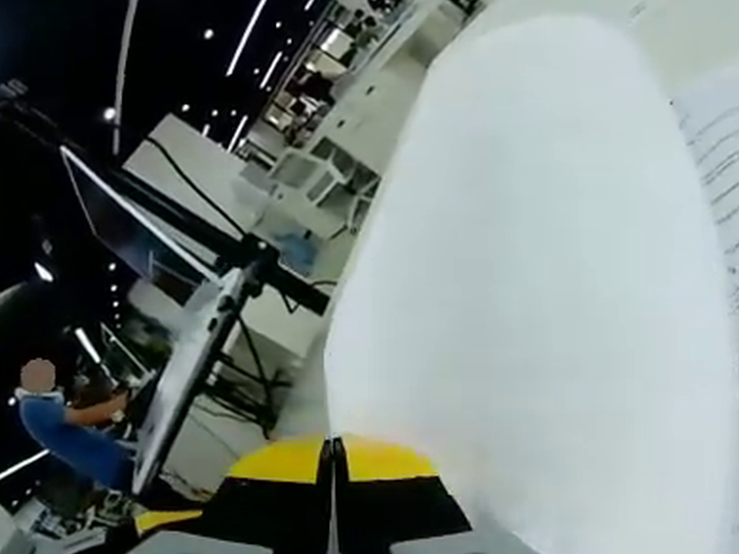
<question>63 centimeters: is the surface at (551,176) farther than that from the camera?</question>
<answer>No</answer>
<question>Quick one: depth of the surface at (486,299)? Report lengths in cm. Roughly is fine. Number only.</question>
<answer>26</answer>
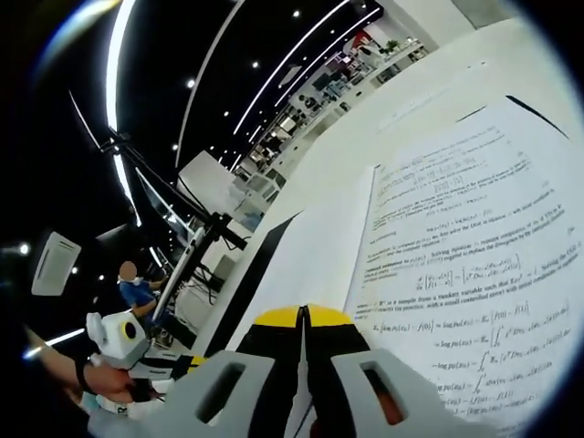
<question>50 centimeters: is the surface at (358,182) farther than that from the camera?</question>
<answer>No</answer>
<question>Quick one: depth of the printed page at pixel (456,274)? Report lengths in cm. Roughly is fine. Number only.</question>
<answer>7</answer>
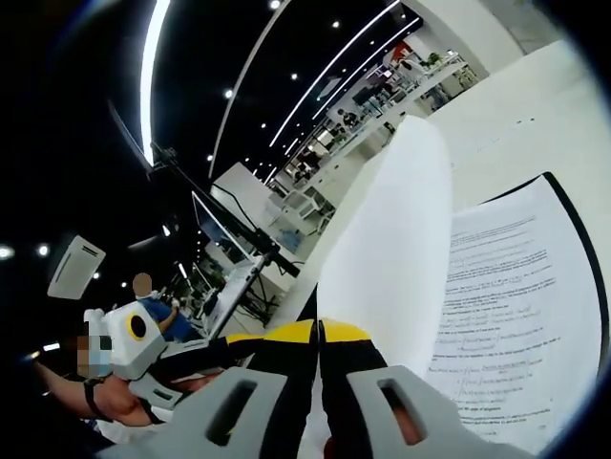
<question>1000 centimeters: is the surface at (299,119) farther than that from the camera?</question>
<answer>No</answer>
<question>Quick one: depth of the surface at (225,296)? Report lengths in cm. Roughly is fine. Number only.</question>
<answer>58</answer>
